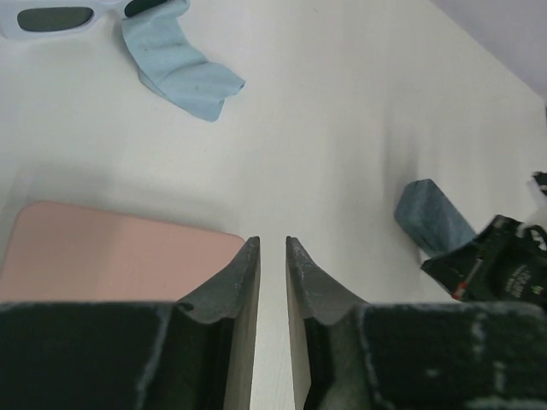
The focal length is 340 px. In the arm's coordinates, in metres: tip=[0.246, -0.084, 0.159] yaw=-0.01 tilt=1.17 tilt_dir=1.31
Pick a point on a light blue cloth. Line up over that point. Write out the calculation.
Light blue cloth: pixel (198, 84)
Going straight down, the gripper lands at: (191, 261)
Error right in the image ≈ 0.002 m
Error up in the image ≈ 0.159 m
Image right, in the arm's axes = (cos(yaw), sin(yaw)) = (cos(-0.01), sin(-0.01)) = (1.000, -0.010)
Image up, in the arm's axes = (-sin(yaw), cos(yaw)) = (0.010, 1.000)
Move = error right * image right + error up * image up = 0.002 * (1.000, -0.010) + 0.159 * (0.010, 1.000) = (0.004, 0.159) m
Goal = tip + move = (0.246, -0.084) + (0.004, 0.159) = (0.250, 0.075) m
Length of the move = sqrt(0.004^2 + 0.159^2) = 0.159 m
Lined up to begin with (within 0.02 m)? 0.159 >= 0.02, so no
